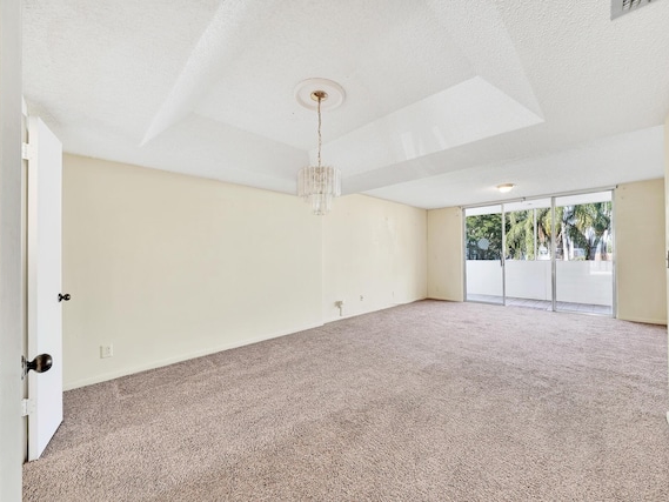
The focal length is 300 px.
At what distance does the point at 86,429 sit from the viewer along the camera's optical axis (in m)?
2.12

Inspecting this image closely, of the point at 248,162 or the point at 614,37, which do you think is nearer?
the point at 614,37

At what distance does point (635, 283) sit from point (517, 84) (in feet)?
16.5

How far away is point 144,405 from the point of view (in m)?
2.43

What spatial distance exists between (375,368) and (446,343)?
1236mm

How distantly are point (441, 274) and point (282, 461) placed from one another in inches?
244

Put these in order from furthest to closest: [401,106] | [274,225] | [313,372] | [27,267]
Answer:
[274,225]
[313,372]
[401,106]
[27,267]

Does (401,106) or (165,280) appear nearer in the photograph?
(401,106)

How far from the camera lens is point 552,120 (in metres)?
2.04

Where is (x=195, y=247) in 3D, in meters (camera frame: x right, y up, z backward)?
(-1.56, 0.04, -3.52)

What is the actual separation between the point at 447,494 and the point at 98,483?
1.78 metres

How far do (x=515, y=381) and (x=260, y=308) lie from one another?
3.02 metres

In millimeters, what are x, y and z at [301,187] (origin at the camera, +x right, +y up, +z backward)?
(-255, 507, -2434)

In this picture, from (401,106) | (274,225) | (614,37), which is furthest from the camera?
(274,225)

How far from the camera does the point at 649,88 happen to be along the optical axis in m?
1.58

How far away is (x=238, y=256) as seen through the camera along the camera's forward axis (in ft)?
12.7

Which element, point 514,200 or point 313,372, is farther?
point 514,200

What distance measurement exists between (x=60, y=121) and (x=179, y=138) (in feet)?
2.46

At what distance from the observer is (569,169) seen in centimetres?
400

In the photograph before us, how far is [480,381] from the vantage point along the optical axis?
2.62 meters

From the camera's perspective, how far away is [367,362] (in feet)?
10.5

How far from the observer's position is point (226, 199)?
378 centimetres

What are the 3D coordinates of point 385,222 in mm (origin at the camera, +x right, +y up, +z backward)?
(1070, 587, -6239)
